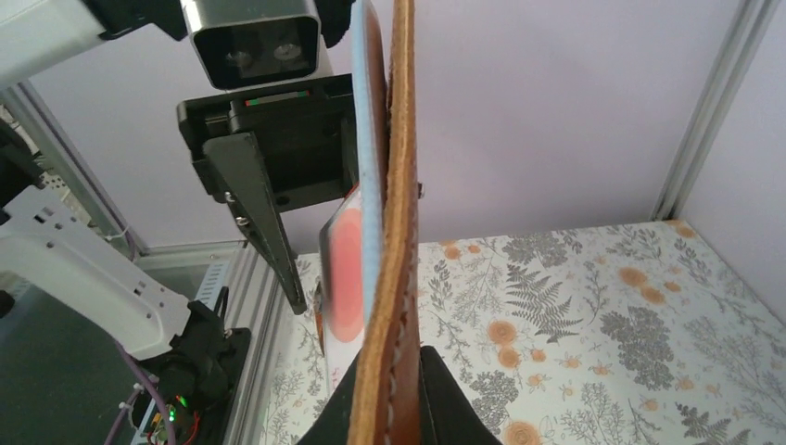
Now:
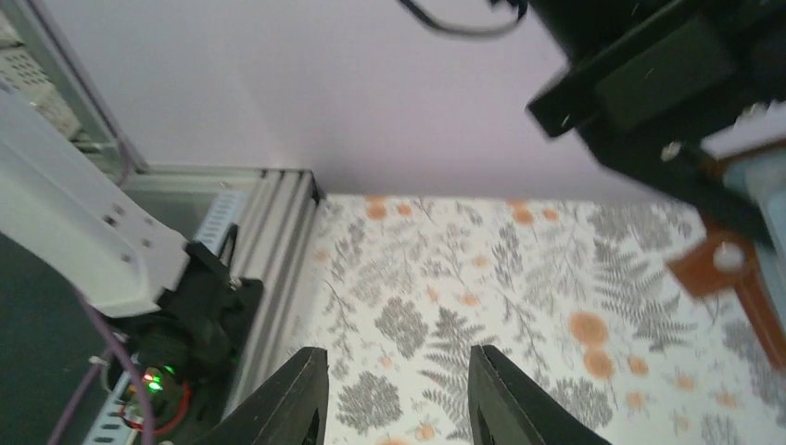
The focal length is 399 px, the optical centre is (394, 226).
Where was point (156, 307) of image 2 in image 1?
[171, 348]
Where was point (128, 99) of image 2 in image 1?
[132, 199]
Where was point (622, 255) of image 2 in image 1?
[528, 273]
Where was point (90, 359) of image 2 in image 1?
[119, 405]
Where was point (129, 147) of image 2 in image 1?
[133, 236]
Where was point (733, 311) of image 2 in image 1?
[609, 305]
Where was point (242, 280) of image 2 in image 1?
[233, 330]
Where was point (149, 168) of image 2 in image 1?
[150, 250]
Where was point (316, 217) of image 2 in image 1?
hidden
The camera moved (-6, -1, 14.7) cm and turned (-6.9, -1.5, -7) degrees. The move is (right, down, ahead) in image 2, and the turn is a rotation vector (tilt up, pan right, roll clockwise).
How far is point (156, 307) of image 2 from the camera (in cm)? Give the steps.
Same point in image 1: (171, 348)
Lens distortion: small
With the camera's turn undone = (171, 348) rotated by (6.9, 1.5, 7) degrees = (180, 270)
Shift in y = 270 - 307 = -37 px
Pixels from centre = 270 - 226 = 44 px
Depth = (focal length × move down - pixels from centre × move ahead) / shift = (399 × (-1) - 44 × 14.7) / (-37) = (-399 - 646.8) / (-37) = -1045.8 / (-37) = 28.3 cm
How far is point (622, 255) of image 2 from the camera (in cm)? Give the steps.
Same point in image 1: (528, 273)
Lens distortion: small
With the camera's turn undone = (528, 273) rotated by (6.9, 1.5, 7) degrees = (535, 242)
Shift in x = 535 - 622 = -87 px
Pixels from centre = 535 - 394 = 141 px
Depth = (focal length × move right - pixels from centre × move ahead) / shift = (399 × (-6) - 141 × 14.7) / (-87) = (-2394 - 2072.7) / (-87) = -4466.7 / (-87) = 51.3 cm
